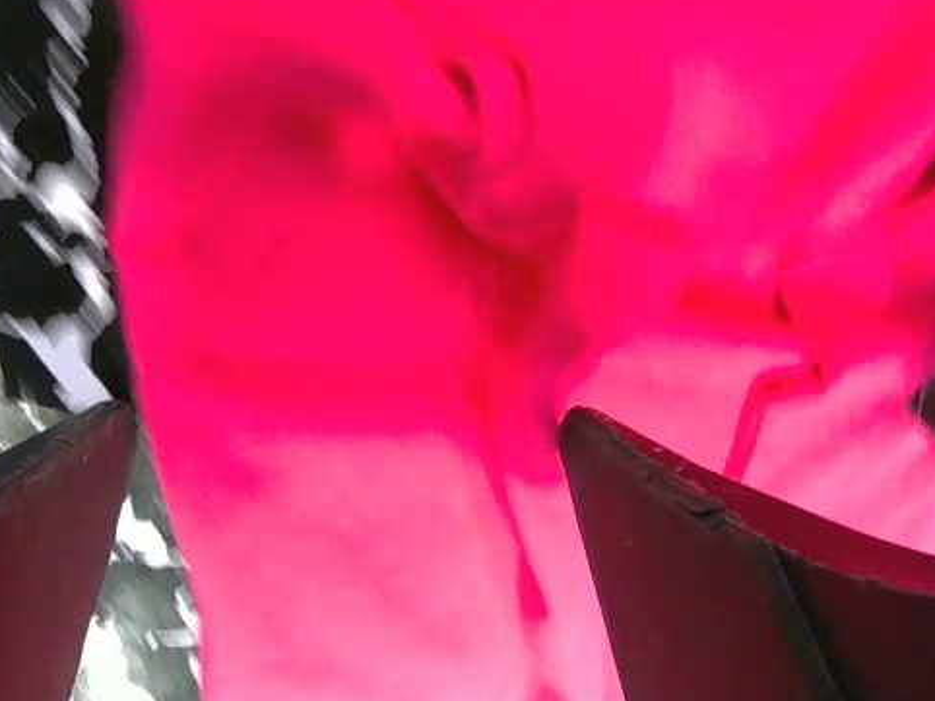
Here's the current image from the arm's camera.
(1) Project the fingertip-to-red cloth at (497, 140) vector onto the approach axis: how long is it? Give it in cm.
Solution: 2.6 centimeters
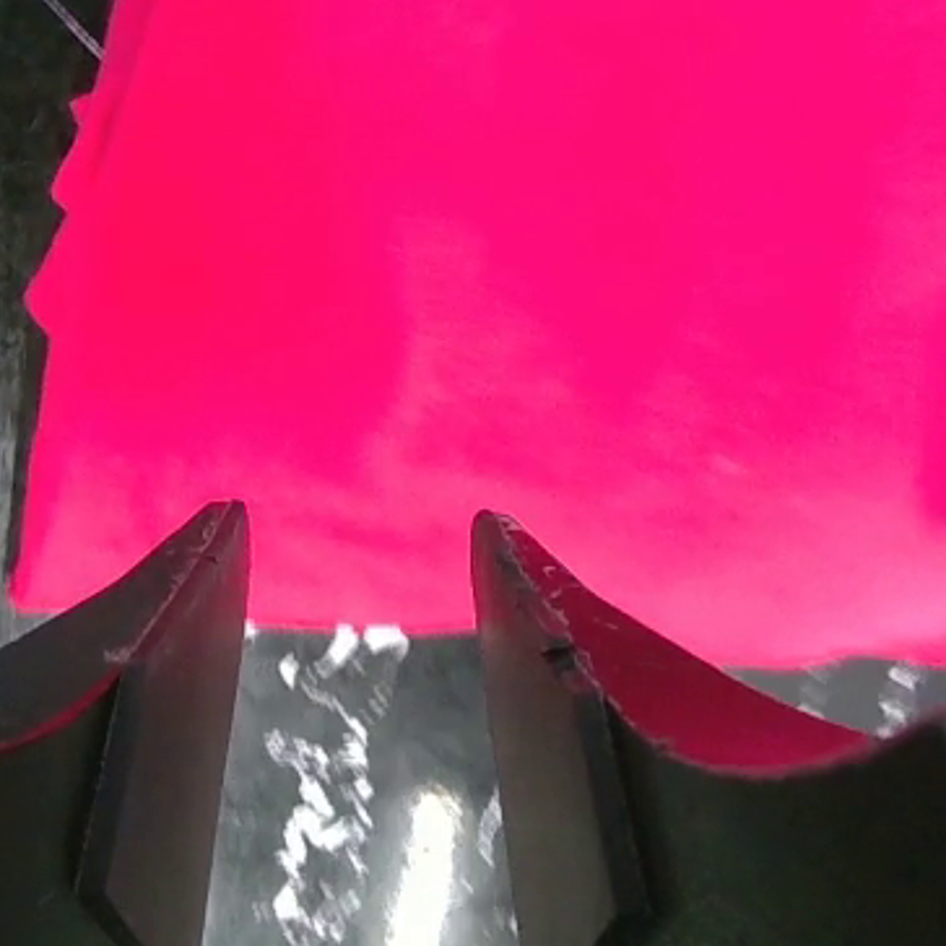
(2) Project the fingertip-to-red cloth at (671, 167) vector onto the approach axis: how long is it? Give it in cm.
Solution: 7.6 centimeters
